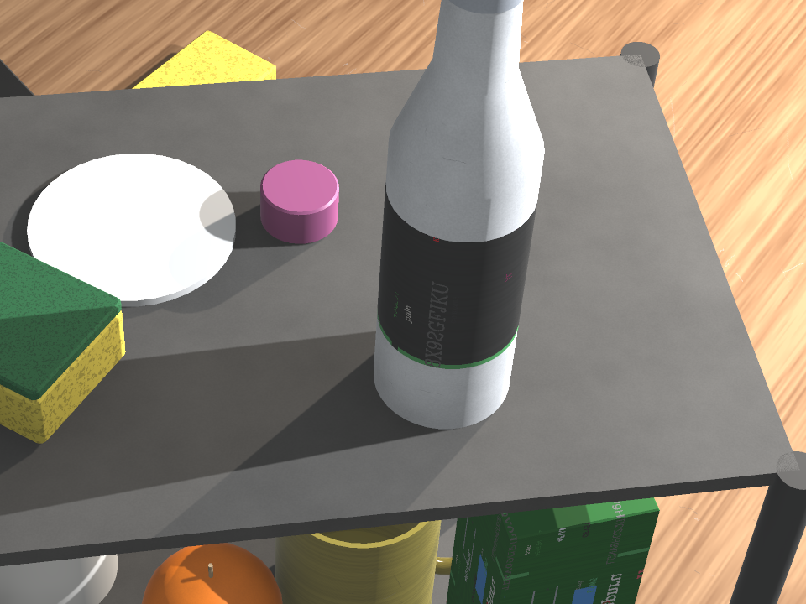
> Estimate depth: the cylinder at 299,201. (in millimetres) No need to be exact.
847
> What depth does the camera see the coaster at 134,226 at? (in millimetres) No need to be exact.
854
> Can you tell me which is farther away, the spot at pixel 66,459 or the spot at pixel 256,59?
spot at pixel 256,59
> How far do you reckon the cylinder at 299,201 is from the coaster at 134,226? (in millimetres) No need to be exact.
78
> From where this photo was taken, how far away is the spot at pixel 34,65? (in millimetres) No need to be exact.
1389
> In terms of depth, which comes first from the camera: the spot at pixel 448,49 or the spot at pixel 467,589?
spot at pixel 448,49
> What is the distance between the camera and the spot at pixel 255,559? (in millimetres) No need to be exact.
1019
